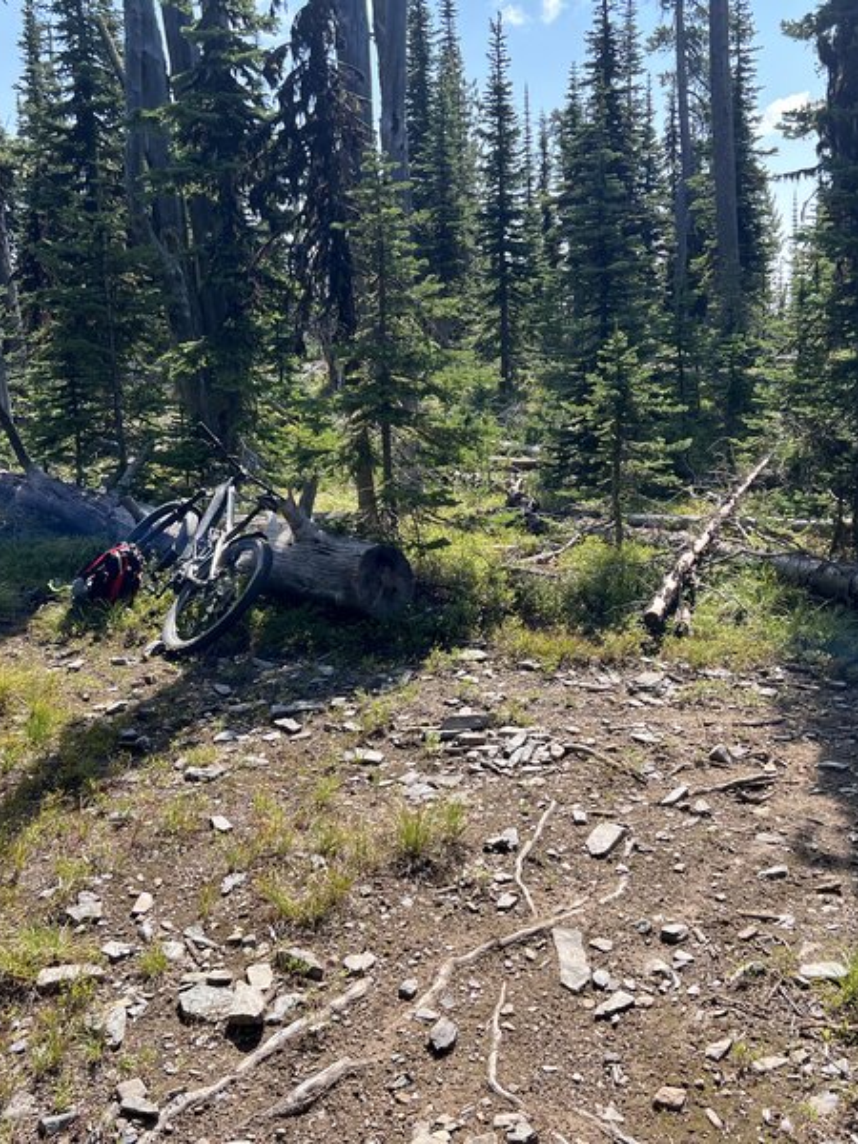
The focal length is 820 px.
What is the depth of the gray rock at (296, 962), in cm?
453.5
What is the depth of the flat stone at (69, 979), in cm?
446.9
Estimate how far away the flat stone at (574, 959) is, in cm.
449.6
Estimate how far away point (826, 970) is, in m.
4.289
